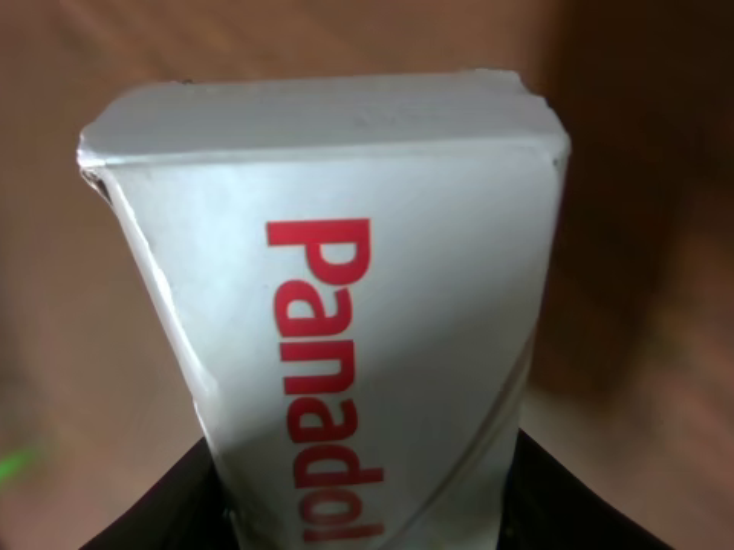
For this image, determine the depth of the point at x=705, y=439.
Approximately 13.5 centimeters
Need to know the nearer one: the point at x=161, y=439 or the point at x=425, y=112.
The point at x=425, y=112
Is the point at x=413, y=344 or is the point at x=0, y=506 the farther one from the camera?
The point at x=0, y=506
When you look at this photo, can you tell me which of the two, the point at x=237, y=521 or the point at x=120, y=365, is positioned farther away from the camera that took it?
The point at x=120, y=365
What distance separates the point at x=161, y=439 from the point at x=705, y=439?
Approximately 22.1 centimeters
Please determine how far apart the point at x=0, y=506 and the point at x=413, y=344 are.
Approximately 41.5 centimeters
